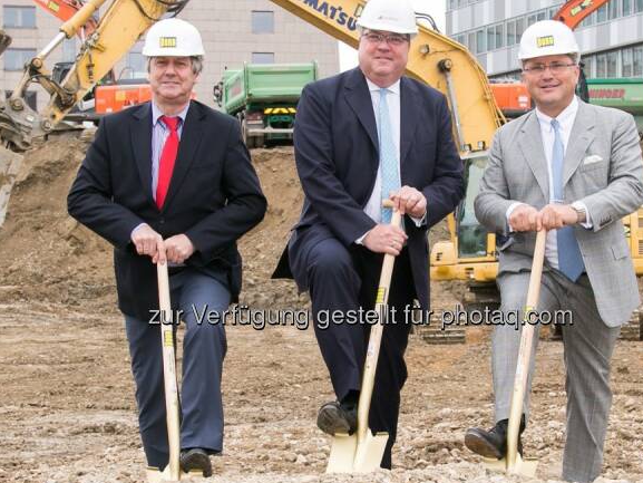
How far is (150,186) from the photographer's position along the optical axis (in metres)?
6.37

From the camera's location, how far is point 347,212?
6046mm

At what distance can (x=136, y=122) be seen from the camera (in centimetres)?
638

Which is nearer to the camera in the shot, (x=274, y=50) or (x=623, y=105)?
(x=623, y=105)

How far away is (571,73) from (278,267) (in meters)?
1.60

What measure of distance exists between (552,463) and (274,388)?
5455 millimetres

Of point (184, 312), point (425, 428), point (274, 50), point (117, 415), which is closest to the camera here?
point (184, 312)

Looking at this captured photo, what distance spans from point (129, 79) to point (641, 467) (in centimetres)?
3288

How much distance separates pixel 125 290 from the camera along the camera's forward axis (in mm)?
6361

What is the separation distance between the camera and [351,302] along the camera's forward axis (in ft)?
19.8

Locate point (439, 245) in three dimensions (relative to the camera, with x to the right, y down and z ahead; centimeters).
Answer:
(131, 5, 1566)

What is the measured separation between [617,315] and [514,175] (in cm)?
77

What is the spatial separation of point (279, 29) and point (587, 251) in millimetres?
63503

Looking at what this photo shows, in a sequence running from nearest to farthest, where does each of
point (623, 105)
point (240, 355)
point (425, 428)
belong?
point (425, 428) → point (240, 355) → point (623, 105)

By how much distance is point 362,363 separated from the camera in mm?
6139

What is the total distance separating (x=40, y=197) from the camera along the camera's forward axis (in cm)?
2885

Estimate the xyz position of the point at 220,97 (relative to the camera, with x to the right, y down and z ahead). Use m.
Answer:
(-2.44, -3.47, 34.33)

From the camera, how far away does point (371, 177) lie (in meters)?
6.25

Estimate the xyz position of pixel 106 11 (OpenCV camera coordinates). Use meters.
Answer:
(-2.58, -2.76, 17.14)

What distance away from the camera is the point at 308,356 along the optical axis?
15.5 m

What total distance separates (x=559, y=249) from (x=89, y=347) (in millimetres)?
11325

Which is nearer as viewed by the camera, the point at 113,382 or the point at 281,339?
the point at 113,382

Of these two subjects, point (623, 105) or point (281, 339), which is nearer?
point (281, 339)
